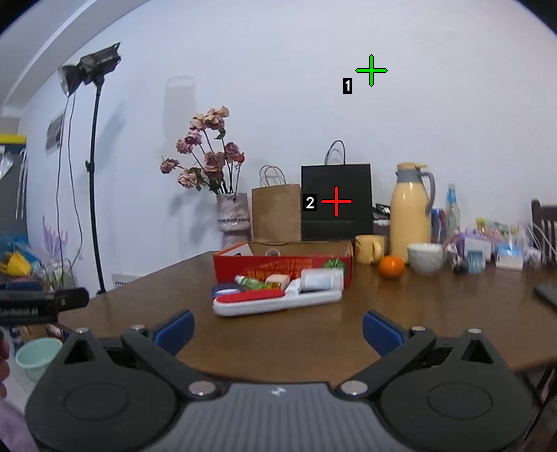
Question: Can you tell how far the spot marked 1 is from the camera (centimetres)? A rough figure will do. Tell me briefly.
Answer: 85 cm, roughly.

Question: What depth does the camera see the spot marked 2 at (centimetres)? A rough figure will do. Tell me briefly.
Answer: Somewhere near 89 cm.

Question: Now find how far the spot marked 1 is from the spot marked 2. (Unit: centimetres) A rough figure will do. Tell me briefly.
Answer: Best guess: 62 cm.

